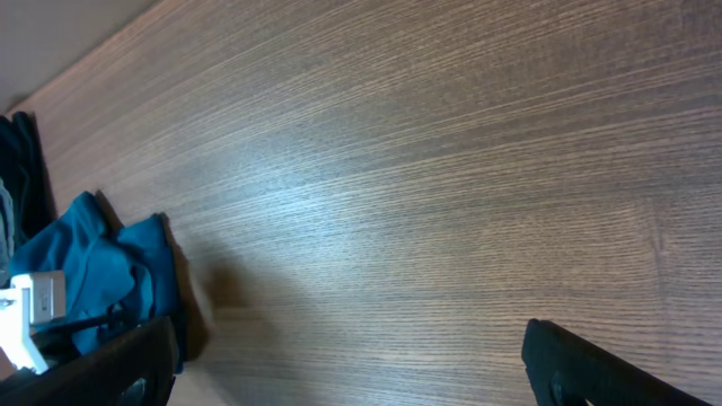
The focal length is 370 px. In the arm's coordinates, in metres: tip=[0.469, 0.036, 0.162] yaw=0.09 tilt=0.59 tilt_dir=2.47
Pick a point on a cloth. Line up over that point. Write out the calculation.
Cloth: at (116, 264)
Going straight down, the gripper lands at: (469, 246)
Error right in the picture ≈ -0.355 m
Error up in the picture ≈ -0.041 m
Picture right, in the arm's axes = (cos(yaw), sin(yaw)) = (cos(0.09), sin(0.09)) = (0.996, 0.090)
Picture up, in the arm's axes = (-sin(yaw), cos(yaw)) = (-0.090, 0.996)
Move = error right × picture right + error up × picture up = -0.355 × (0.996, 0.090) + (-0.041) × (-0.090, 0.996) = (-0.350, -0.073) m
Goal = tip + move = (0.469, 0.036) + (-0.350, -0.073) = (0.119, -0.037) m
Distance to move = √((-0.350)² + (-0.073)²) = 0.358 m
Lined up already (within 0.02 m)? 0.358 ≥ 0.02, so no
